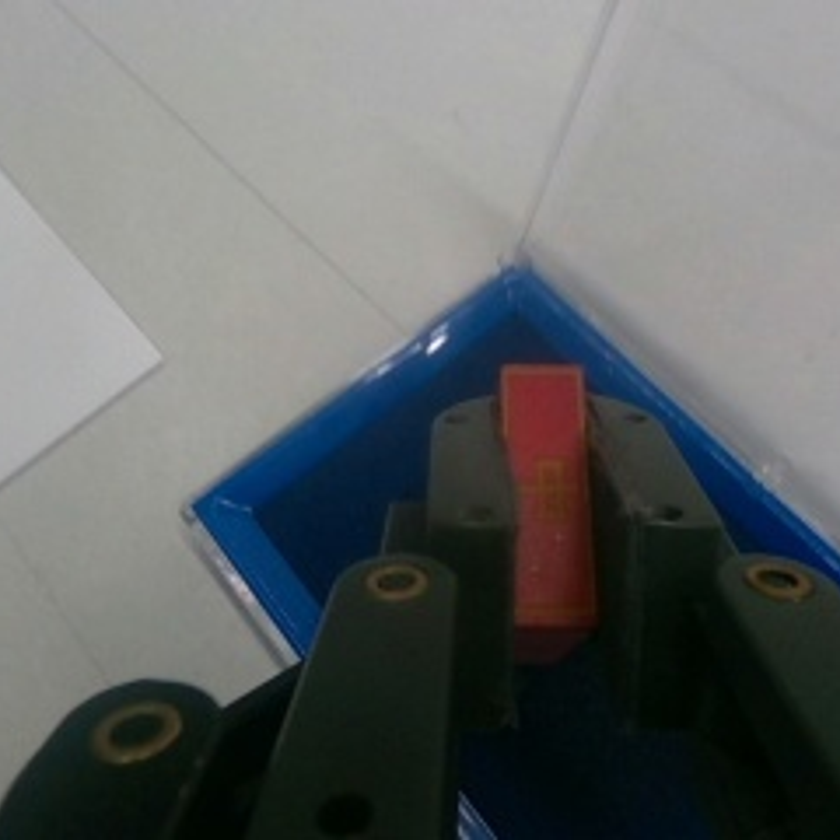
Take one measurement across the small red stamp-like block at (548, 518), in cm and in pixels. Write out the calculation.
Physical span ~ 4.1 cm
Opposite edges: (541, 364), (555, 661)
Apparent span = sqrt((555 - 541)**2 + (661 - 364)**2) = 297 px
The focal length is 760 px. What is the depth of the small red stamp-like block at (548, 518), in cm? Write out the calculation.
Depth = focal length * physical span / apparent span = 760 * 4.1 / 297 = 10.5 cm
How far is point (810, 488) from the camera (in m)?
0.154
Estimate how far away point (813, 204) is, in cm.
18.3
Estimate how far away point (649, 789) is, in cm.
11.9
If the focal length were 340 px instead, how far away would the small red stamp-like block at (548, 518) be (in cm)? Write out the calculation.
Depth = focal length * physical span / apparent span = 340 * 4.1 / 297 = 4.7 cm
